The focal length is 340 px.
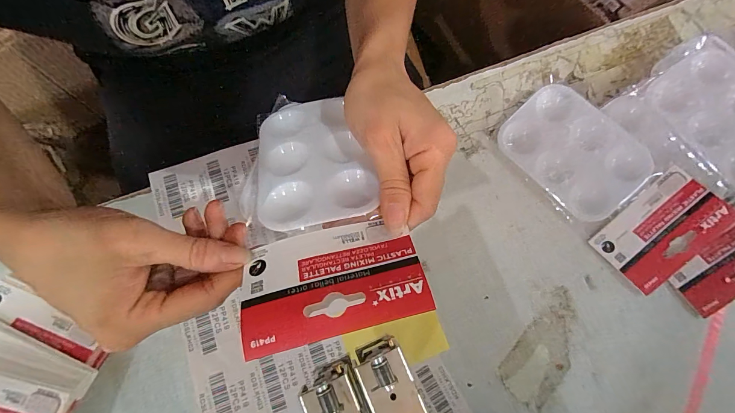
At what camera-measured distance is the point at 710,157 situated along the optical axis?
0.286 meters

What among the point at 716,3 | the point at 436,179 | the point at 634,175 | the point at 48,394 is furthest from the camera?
the point at 716,3

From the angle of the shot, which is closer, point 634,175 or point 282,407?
point 282,407

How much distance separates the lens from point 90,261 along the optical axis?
16.5 cm

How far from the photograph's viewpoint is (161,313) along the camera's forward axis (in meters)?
0.177

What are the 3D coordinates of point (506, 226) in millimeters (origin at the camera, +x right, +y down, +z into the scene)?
(128, 19, 307)

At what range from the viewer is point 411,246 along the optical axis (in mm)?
194

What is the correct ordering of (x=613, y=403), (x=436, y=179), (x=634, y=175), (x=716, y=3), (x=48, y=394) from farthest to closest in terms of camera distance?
(x=716, y=3), (x=634, y=175), (x=613, y=403), (x=48, y=394), (x=436, y=179)

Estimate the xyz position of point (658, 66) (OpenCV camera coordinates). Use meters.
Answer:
(0.291, -0.140, 0.331)

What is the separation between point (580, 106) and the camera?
309mm

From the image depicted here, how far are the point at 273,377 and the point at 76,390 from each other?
0.438ft

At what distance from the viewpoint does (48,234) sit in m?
0.166

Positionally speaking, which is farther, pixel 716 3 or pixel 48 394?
pixel 716 3

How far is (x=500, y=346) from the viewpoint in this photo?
10.96 inches

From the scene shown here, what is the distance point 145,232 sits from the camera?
0.175 meters

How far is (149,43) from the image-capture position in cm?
25.1

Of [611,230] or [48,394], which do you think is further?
[611,230]

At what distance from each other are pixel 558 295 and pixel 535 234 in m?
0.055

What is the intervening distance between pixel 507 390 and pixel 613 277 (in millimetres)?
138

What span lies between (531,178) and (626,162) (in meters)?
0.080

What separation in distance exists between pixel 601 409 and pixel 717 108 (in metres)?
0.279

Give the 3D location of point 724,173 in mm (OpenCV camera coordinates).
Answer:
(306, -28, 283)

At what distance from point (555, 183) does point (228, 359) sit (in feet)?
1.057
